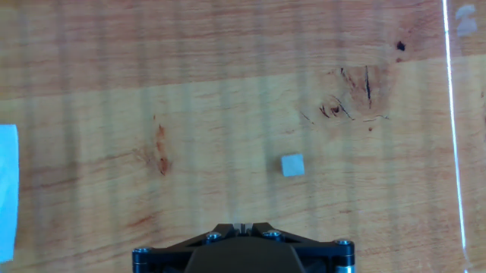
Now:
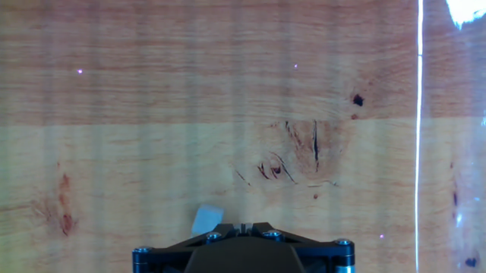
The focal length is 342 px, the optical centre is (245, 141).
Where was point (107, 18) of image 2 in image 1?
out of view
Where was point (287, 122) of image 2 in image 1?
[342, 69]
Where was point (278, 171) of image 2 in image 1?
[337, 110]
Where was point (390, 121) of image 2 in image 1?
[428, 62]
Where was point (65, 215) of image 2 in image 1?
[162, 159]
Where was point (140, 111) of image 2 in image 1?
[219, 69]
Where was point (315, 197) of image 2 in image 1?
[370, 130]
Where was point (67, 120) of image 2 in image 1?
[159, 81]
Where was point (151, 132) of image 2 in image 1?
[229, 86]
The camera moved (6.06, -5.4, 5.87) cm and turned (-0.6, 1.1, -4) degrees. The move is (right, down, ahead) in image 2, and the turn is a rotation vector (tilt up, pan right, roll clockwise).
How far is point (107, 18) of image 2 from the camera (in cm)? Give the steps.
In image 1: out of view, so can't triangulate
Depth by eye: about 28.8 cm
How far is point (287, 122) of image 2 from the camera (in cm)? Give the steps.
In image 1: (342, 69)
Lens distortion: small
Without the rotation = (342, 69) rotated by (0.6, -1.1, 4) degrees = (340, 72)
Shift in x = 340 - 287 = 53 px
Pixels from centre = 340 - 245 = 95 px
Depth = (focal length * move right - pixels from centre * move ahead) / shift = (342 * 6.06 - 95 * 5.87) / 53 = (2072.52 - 557.65) / 53 = 1514.87 / 53 = 28.6 cm
